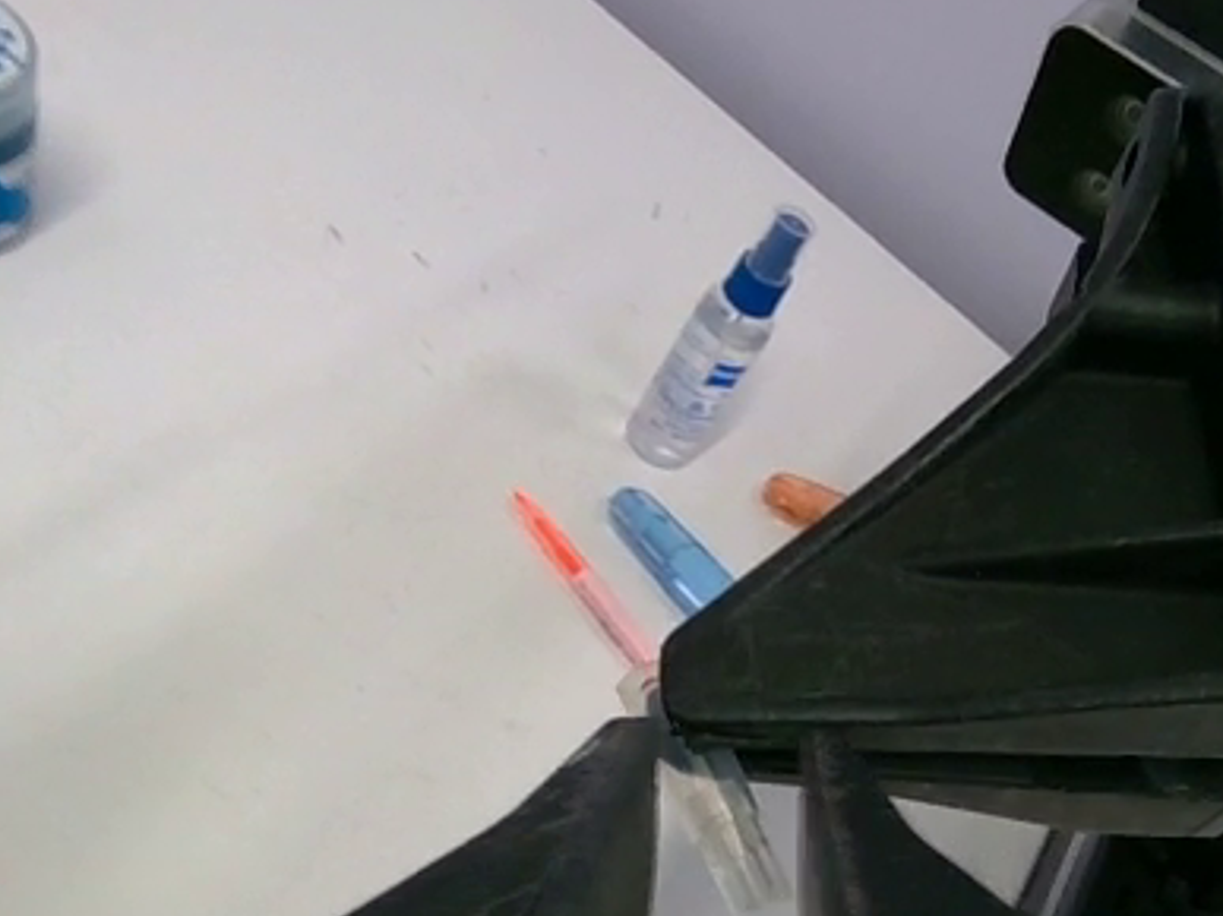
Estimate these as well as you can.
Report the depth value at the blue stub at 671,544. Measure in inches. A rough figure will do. That's 20 in.
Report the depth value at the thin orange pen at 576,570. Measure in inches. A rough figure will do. That's 19 in.
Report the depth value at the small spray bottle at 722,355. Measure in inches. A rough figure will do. That's 19 in.
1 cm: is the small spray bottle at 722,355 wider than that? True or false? true
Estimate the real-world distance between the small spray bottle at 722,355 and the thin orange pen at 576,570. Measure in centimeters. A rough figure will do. About 10 cm apart.
